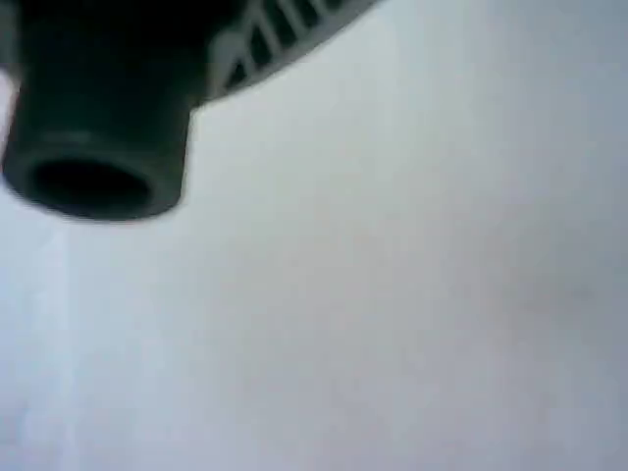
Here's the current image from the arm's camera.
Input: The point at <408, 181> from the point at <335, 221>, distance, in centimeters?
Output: 4.0
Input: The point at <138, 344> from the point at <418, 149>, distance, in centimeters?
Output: 16.6
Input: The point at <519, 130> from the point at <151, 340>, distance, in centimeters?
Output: 20.4
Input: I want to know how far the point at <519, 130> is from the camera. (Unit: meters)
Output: 0.213
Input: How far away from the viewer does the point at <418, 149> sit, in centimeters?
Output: 21.4
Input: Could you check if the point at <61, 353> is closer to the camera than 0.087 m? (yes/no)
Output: no
